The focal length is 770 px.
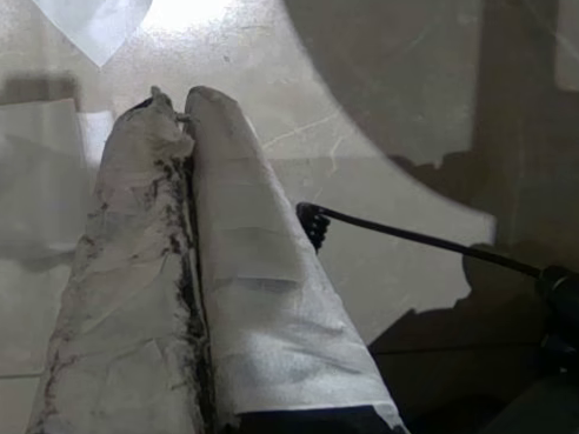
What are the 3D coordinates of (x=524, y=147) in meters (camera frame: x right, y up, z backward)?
(0.164, 0.052, -0.610)

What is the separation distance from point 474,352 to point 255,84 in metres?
0.268

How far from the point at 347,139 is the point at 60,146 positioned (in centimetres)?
20.7

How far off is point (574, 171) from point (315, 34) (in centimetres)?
21.8

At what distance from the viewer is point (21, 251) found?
545 millimetres

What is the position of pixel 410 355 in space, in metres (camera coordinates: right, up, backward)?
(0.086, -0.104, -0.633)

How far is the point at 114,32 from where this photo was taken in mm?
523

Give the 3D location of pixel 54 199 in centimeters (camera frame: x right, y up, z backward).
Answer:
(-16.9, 1.2, -54.1)

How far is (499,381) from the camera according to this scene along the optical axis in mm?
655

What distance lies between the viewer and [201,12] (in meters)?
0.533

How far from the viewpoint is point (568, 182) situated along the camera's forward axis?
625mm

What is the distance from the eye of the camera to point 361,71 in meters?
0.569

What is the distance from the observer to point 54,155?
534 millimetres

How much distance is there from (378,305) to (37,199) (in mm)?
268

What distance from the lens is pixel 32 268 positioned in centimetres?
55.0

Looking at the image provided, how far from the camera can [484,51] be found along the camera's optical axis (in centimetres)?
58.6
